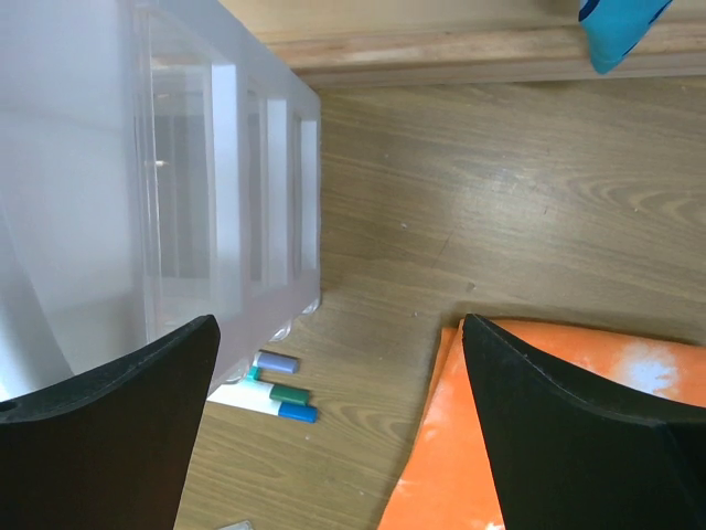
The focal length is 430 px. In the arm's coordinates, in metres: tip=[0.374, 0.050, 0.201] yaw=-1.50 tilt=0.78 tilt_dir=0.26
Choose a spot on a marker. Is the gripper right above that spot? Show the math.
Marker: at (266, 359)
Going straight down, the gripper lands at: (392, 267)
Error right in the picture ≈ -0.102 m
Error up in the picture ≈ -0.075 m
Picture right, in the arm's axes = (cos(yaw), sin(yaw)) = (cos(-1.50), sin(-1.50)) = (0.071, -0.997)
Picture up, in the arm's axes = (-sin(yaw), cos(yaw)) = (0.997, 0.071)
Move = error right * picture right + error up * picture up = -0.102 * (0.071, -0.997) + (-0.075) * (0.997, 0.071) = (-0.082, 0.096) m
Target = tip + move = (0.374, 0.050) + (-0.082, 0.096) = (0.292, 0.146) m
Distance to move = sqrt((-0.082)^2 + 0.096^2) = 0.126 m
Lined up (within 0.02 m)? 0.126 >= 0.02, so no
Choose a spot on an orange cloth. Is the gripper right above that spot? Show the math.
Orange cloth: at (445, 490)
Going straight down, the gripper lands at: (392, 267)
Error right in the picture ≈ 0.041 m
Error up in the picture ≈ -0.167 m
Picture right, in the arm's axes = (cos(yaw), sin(yaw)) = (cos(-1.50), sin(-1.50)) = (0.071, -0.997)
Picture up, in the arm's axes = (-sin(yaw), cos(yaw)) = (0.997, 0.071)
Move = error right * picture right + error up * picture up = 0.041 * (0.071, -0.997) + (-0.167) * (0.997, 0.071) = (-0.164, -0.053) m
Target = tip + move = (0.374, 0.050) + (-0.164, -0.053) = (0.210, -0.003) m
Distance to move = sqrt((-0.164)^2 + (-0.053)^2) = 0.172 m
Lined up (within 0.02 m)? 0.172 >= 0.02, so no
